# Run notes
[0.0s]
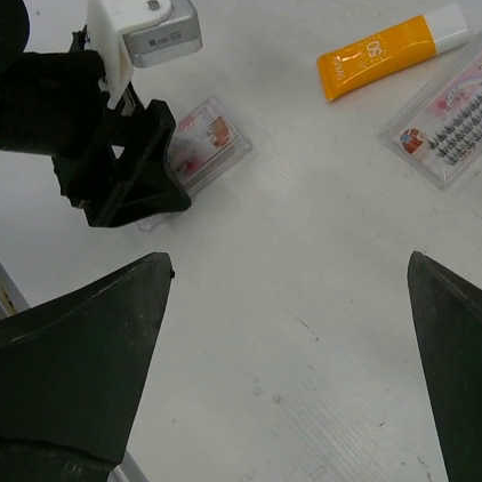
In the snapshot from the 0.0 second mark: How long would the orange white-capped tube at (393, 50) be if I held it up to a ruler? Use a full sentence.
The actual length of the orange white-capped tube at (393, 50) is close to 115 mm.
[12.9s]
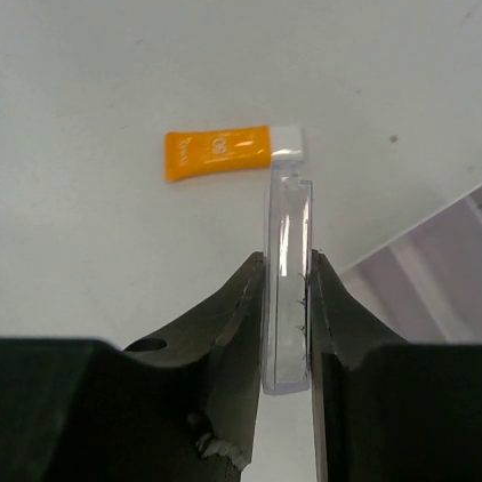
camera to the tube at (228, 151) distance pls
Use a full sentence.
The range from the camera to the tube at (228, 151) is 372 mm.
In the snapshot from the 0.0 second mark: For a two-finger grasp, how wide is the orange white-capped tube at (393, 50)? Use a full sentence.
The real-world width of the orange white-capped tube at (393, 50) is close to 36 mm.
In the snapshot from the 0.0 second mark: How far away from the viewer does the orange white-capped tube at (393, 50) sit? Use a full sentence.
Seen from the camera, the orange white-capped tube at (393, 50) lies at a depth of 339 mm.
